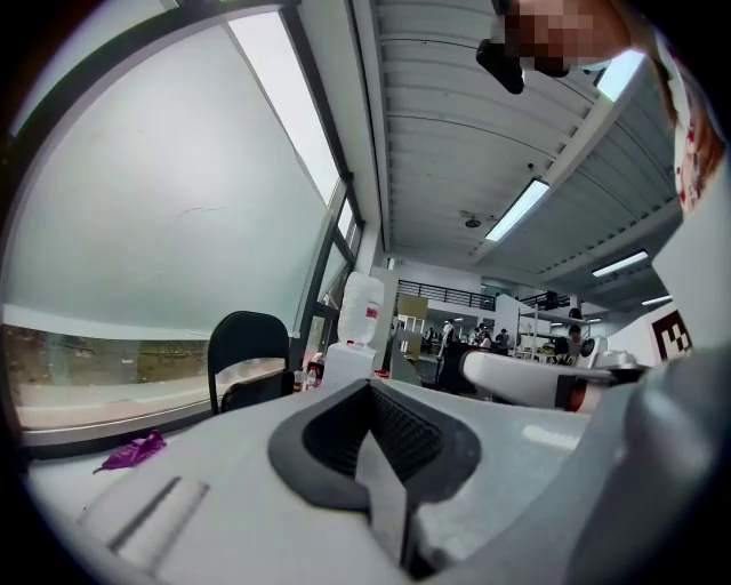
(1) Guess how far the chair located at (249, 354) is from the lens.
[A] 95.6 cm [B] 54.2 cm [C] 30.8 cm
Solution: B
(2) Guess how far the surface at (296, 240) is from the lens.
[A] 177.6 cm [B] 116.5 cm
Solution: B
(3) Guess how far the surface at (294, 269) is from the lens.
[A] 121.8 cm [B] 259.1 cm
Solution: A
(4) Guess how far the surface at (295, 149) is from the lens.
[A] 58.4 cm [B] 195.7 cm [C] 87.4 cm [D] 130.8 cm
Solution: C
(5) Guess how far the surface at (327, 152) is from the lens.
[A] 240.9 cm [B] 129.0 cm
Solution: B
(6) Guess how far the surface at (493, 185) is from the lens.
[A] 82.5 cm [B] 156.6 cm
Solution: B
